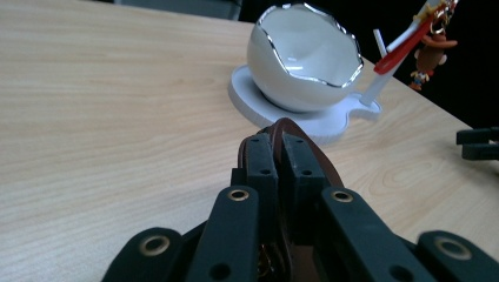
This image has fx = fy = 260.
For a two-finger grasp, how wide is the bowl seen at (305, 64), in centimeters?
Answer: 12.4 centimeters
